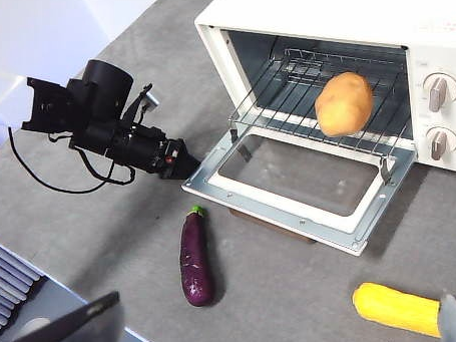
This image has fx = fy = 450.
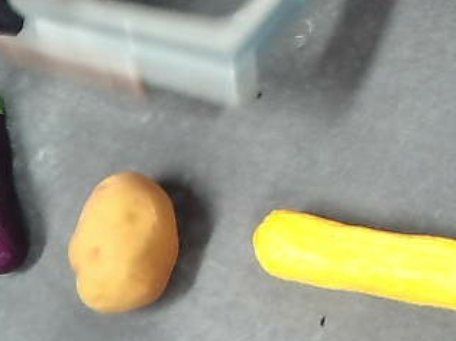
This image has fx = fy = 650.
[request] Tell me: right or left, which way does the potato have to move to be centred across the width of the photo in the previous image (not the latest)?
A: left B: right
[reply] A
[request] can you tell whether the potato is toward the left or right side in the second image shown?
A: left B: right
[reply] A
